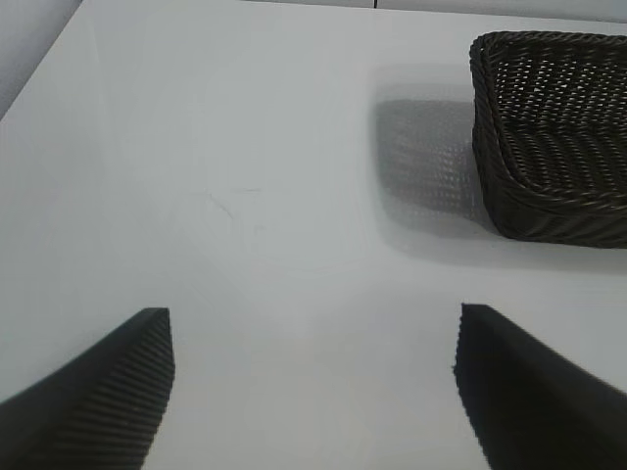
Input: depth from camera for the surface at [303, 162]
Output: The camera is 0.479 m from the surface at [303, 162].
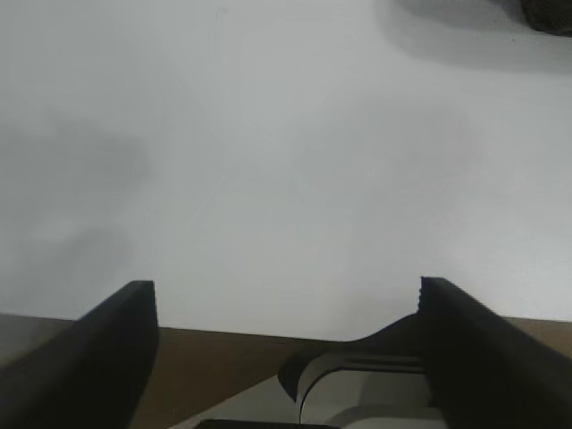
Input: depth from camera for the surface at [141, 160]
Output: The camera is 0.290 m from the surface at [141, 160].
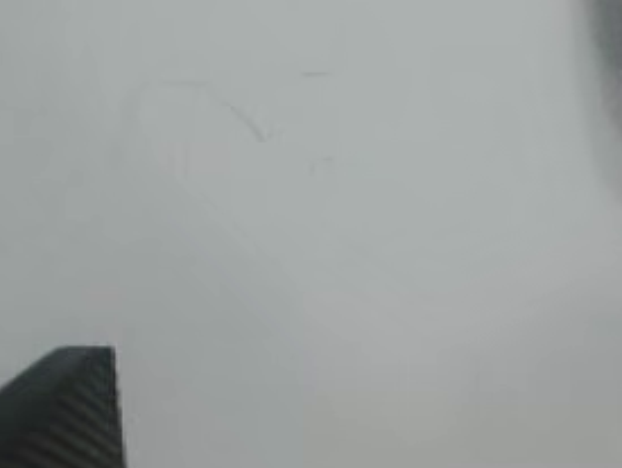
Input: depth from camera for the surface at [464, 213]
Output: The camera is 0.414 m from the surface at [464, 213].
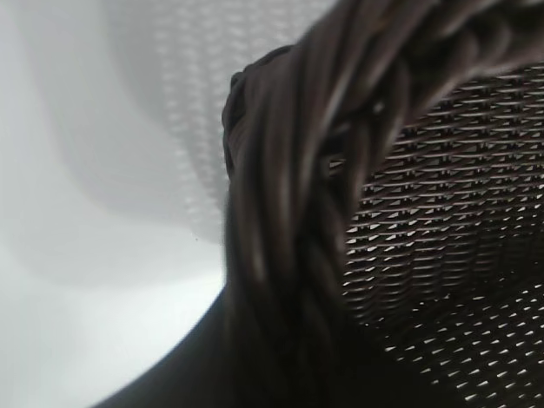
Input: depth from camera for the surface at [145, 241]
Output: The camera is 0.231 m from the surface at [145, 241].
